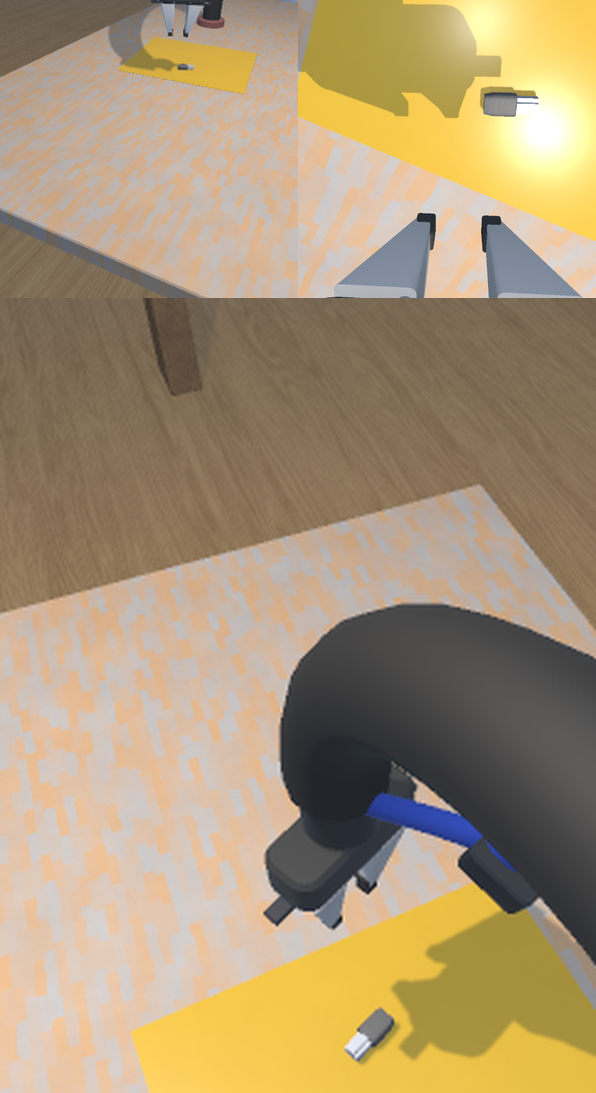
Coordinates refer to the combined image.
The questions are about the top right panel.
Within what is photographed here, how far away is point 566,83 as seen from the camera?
0.247 meters

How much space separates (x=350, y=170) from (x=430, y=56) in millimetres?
114

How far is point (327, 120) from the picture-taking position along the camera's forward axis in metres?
0.270

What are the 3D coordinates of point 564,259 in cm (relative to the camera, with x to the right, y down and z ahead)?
(10.2, 9.6, 30.8)

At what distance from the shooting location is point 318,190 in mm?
297

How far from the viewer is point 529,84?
9.79 inches

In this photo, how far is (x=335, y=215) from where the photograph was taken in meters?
0.306

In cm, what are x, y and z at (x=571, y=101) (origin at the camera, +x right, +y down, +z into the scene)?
(8.8, -3.4, 25.1)

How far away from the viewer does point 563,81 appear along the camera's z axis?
24.6cm

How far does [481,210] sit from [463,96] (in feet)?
0.324

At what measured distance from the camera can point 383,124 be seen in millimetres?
268

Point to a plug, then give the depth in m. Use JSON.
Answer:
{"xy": [509, 104], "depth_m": 0.244}

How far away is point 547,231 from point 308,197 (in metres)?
0.206

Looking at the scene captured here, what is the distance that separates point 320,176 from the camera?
0.955 feet
